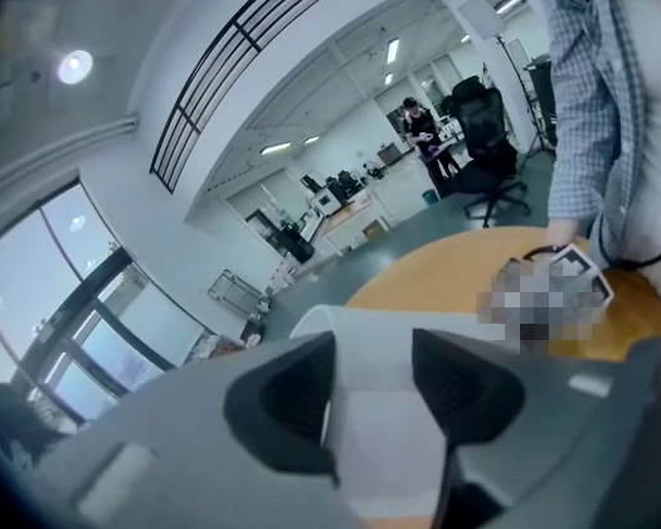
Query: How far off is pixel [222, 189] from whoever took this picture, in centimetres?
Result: 379.8 cm
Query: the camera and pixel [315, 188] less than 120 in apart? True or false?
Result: False
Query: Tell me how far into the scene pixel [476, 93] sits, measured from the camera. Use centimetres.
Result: 80.5 cm
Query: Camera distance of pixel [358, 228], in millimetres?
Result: 2861 mm
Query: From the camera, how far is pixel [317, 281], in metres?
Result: 3.089 m
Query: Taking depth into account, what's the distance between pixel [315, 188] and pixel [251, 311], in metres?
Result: 3.588 m
